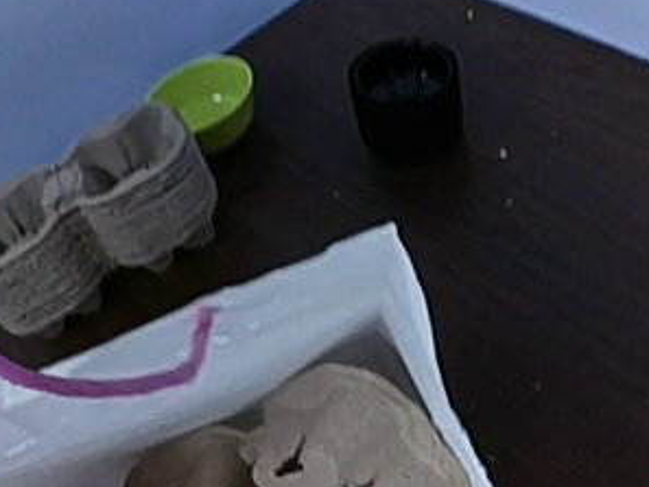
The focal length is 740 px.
1. Is the spot at pixel (x=348, y=143) nearer the camera than the spot at pixel (x=130, y=53) is? Answer yes or no.
Yes
2. distance camera the spot at pixel (x=5, y=350)
Use a full sentence.
From where the picture was taken, the spot at pixel (x=5, y=350) is about 61.3 cm away.
3. the spot at pixel (x=230, y=1) further from lens than the spot at pixel (x=623, y=477)
Answer yes or no.
Yes
4. the depth at the spot at pixel (x=103, y=188)? Use a full sentence.
The range from the camera to the spot at pixel (x=103, y=188) is 58.6 cm.
5. Let me know the depth of the spot at pixel (x=75, y=210). Use a full sentence.
The distance from the camera to the spot at pixel (x=75, y=210) comes out to 53.4 cm.
6. If you measured straight from the spot at pixel (x=75, y=210) to the spot at pixel (x=348, y=143) with a ruler, what would you get? Use a full sentence.
The distance separating the spot at pixel (x=75, y=210) and the spot at pixel (x=348, y=143) is roughly 24.9 cm.
